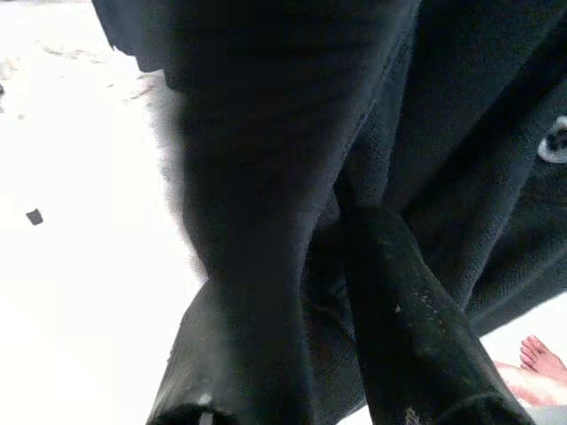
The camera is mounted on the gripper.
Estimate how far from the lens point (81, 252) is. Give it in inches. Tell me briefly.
Looking through the camera, point (81, 252) is about 30.8 in away.
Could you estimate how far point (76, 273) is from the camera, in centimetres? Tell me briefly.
Relative to the camera, point (76, 273) sits at a depth of 76.0 cm.
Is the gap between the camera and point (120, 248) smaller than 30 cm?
no
